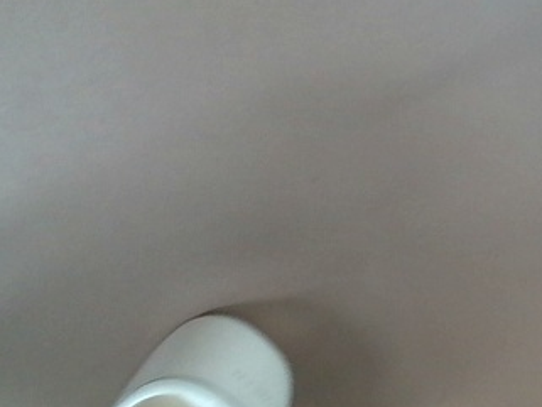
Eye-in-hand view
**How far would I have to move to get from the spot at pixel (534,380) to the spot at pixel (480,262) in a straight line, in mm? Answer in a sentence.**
The direct distance between the spot at pixel (534,380) and the spot at pixel (480,262) works out to 132 mm.

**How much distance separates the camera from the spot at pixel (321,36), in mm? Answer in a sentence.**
From the viewpoint of this photo, the spot at pixel (321,36) is 507 mm away.

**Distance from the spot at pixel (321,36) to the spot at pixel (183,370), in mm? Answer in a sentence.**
The real-world distance between the spot at pixel (183,370) and the spot at pixel (321,36) is approximately 274 mm.

